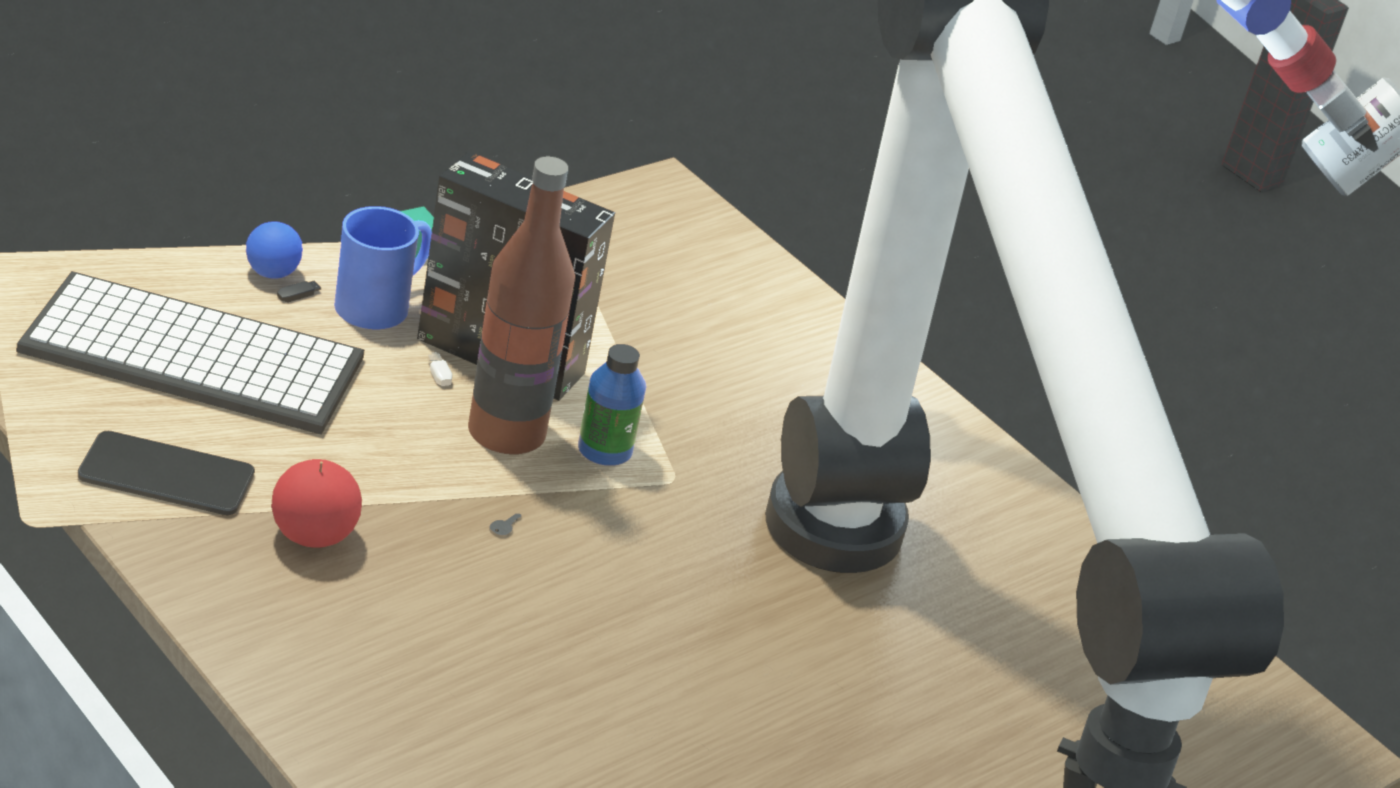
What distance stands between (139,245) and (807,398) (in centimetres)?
204.4

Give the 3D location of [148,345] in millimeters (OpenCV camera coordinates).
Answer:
(-524, -46, 2389)

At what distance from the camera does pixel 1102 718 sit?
1.819 metres

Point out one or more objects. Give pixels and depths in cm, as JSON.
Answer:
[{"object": "bottle", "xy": [613, 408], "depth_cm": 235.4}, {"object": "plug", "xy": [298, 291], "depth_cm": 251.3}]

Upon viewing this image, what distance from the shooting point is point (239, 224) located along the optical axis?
4157 mm

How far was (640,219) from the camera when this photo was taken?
274.5 centimetres

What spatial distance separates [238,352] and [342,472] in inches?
10.05

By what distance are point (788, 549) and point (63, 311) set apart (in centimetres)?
73.0

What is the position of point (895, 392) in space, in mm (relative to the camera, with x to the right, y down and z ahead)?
(175, -1, 2247)

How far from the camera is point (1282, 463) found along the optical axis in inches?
163.17

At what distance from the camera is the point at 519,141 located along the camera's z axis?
4.515 metres

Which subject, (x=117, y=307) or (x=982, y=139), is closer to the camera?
(x=982, y=139)

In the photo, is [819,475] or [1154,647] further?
[819,475]

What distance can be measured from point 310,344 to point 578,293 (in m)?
0.271

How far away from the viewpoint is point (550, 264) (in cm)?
226.9

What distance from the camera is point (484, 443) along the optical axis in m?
2.382

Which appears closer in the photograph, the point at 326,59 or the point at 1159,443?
the point at 1159,443

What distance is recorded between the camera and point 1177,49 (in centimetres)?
525.9
